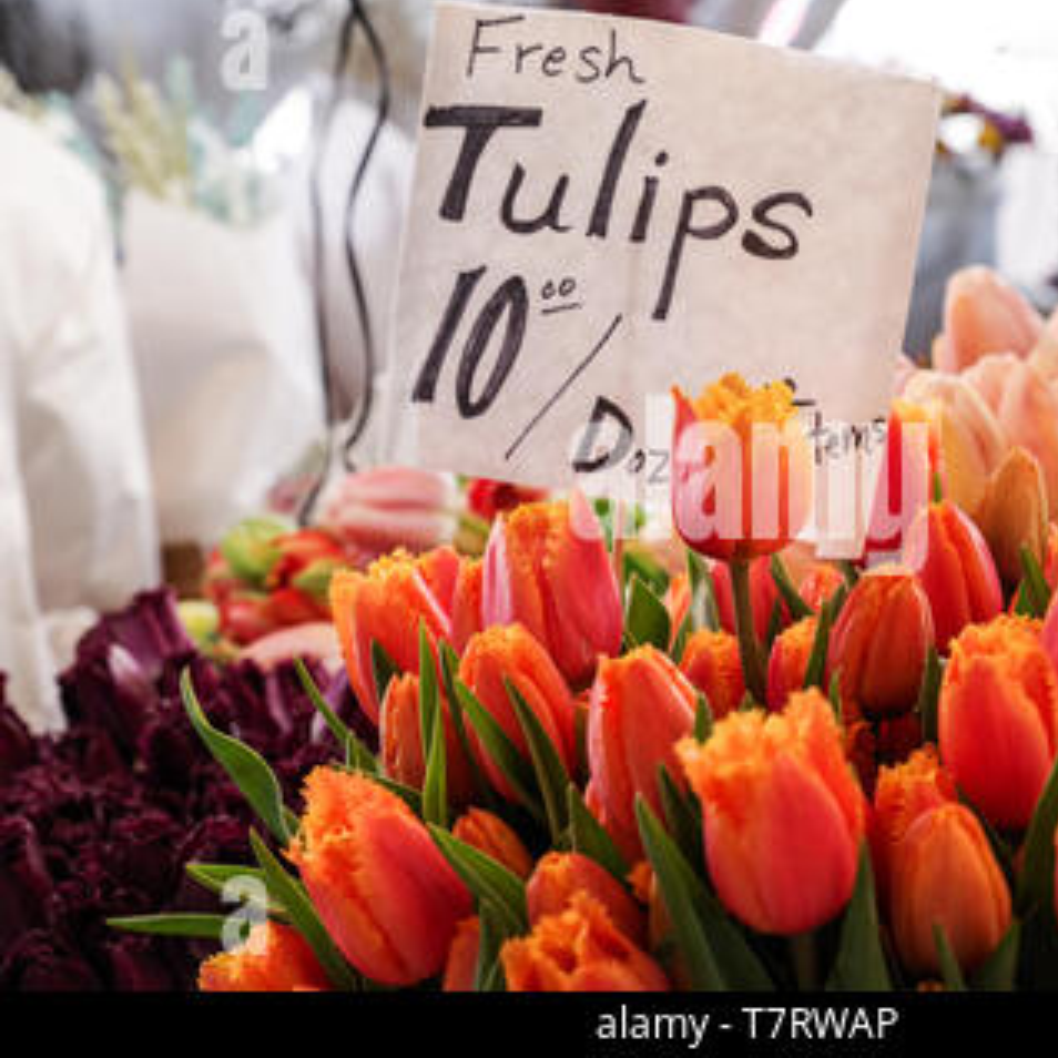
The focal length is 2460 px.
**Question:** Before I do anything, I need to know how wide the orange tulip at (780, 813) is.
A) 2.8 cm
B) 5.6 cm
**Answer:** B

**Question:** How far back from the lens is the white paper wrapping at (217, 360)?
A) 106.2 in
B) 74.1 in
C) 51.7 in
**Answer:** B

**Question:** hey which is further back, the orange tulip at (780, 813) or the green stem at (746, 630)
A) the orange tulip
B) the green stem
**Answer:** B

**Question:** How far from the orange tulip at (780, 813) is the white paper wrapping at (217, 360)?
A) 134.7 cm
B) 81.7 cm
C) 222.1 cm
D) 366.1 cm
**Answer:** A

